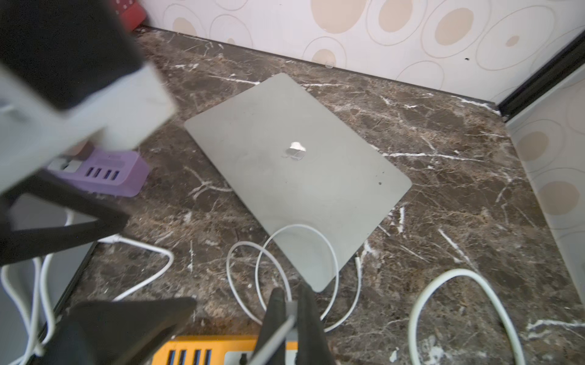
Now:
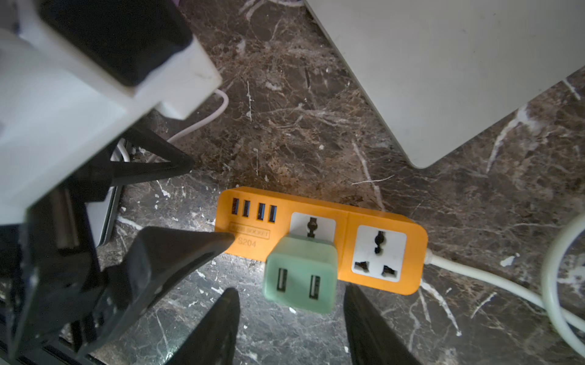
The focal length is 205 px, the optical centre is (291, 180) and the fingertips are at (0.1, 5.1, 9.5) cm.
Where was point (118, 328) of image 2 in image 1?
out of view
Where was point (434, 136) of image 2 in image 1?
[322, 267]
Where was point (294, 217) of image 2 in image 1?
[227, 356]
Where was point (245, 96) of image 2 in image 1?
[188, 252]
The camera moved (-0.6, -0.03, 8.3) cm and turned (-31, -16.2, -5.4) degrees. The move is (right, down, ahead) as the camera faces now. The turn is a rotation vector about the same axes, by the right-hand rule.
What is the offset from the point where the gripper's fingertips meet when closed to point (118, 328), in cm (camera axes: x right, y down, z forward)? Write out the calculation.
Same point in image 1: out of view, so can't triangulate
Estimated depth: about 9.7 cm
Right of the camera: about -8.2 cm
Down from the camera: about 6.6 cm
From the fingertips = (right, down, depth) - fingertips = (-8.2, 6.6, 9.7) - (0.1, 5.1, 9.5) = (-8.3, 1.5, 0.2) cm
Is that point where the fingertips would close? no
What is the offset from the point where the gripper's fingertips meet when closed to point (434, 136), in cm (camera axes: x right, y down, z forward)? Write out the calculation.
Same point in image 1: (322, 267)
Lens distortion: small
Corrected for the turn = (322, 267) rotated by (31, 16.2, 5.4) degrees = (378, 158)
Shift in x = 378 - 434 = -56 px
Pixels from centre = 378 - 291 = 87 px
Depth = (focal length * move right - pixels from centre * move ahead) / shift = (205 * (-0.6) - 87 * 8.3) / (-56) = (-123 - 722.1) / (-56) = -845.1 / (-56) = 15.1 cm
Right of the camera: about 10.5 cm
Down from the camera: about -3.0 cm
From the fingertips = (right, down, depth) - fingertips = (10.5, -3.0, 15.1) - (0.1, 5.1, 9.5) = (10.4, -8.1, 5.6) cm
Is that point where the fingertips would close? no
